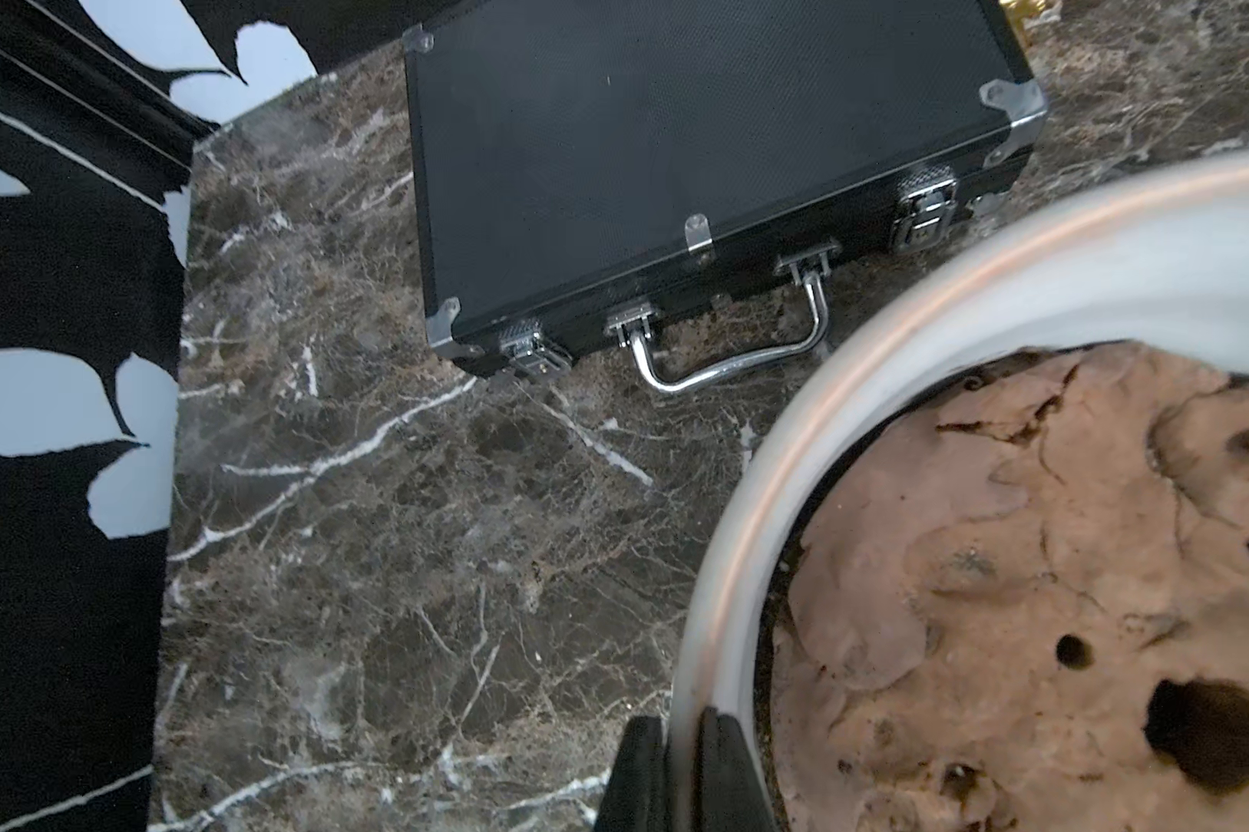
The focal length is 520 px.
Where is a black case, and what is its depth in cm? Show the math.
Pixel: (648, 145)
Edge pixels: (416, 189), (1014, 179)
Span in the image = sqrt((1014 - 416)^2 + (189 - 179)^2) = 598 px
Actual span: about 30.3 cm
Depth = focal length * actual span / span in the image = 520 * 30.3 / 598 = 26.3 cm
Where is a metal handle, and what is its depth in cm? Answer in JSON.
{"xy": [632, 328], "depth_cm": 27.7}
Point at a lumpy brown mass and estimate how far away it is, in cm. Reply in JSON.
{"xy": [1104, 650], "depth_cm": 10.7}
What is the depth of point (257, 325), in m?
0.384
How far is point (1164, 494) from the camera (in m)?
0.111
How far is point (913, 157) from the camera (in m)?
0.217
